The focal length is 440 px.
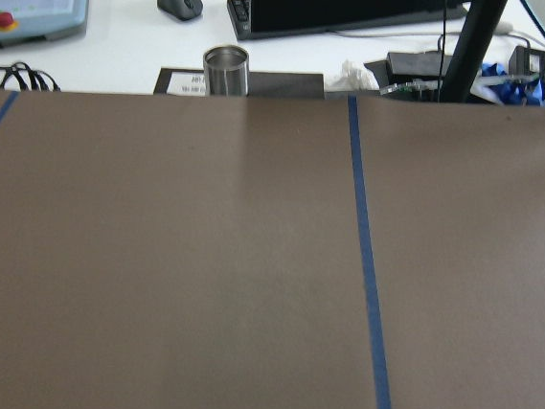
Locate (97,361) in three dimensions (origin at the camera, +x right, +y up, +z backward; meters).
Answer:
(-0.130, -0.116, -0.327)

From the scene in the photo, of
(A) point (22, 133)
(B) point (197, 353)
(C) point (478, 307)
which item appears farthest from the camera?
(A) point (22, 133)

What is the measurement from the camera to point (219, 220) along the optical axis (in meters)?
0.41

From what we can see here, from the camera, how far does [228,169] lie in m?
0.45

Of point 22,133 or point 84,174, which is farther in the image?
point 22,133

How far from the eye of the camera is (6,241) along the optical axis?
1.279ft

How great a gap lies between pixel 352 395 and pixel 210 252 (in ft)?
0.54

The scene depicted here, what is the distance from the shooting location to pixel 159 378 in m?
0.32

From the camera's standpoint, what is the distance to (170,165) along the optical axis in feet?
1.48

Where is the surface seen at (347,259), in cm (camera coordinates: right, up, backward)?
(6.5, -4.8, -38.9)

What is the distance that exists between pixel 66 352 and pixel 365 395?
0.731 ft

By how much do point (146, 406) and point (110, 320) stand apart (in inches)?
2.93

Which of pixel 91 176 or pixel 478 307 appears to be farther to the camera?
pixel 91 176

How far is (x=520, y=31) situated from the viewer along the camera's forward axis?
81.9cm

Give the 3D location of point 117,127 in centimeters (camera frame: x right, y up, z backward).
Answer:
(-17.0, 8.4, -48.5)

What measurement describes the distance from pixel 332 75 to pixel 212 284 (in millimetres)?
478

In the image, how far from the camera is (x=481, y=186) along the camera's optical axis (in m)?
0.45

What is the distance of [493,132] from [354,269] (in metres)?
0.25

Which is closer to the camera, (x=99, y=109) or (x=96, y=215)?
(x=96, y=215)

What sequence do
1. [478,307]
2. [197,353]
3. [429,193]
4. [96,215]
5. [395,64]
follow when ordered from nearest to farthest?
[197,353]
[478,307]
[96,215]
[429,193]
[395,64]

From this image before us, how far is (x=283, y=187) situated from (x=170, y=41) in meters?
0.47

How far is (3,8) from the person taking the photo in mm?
784

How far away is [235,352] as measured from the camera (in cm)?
33.4
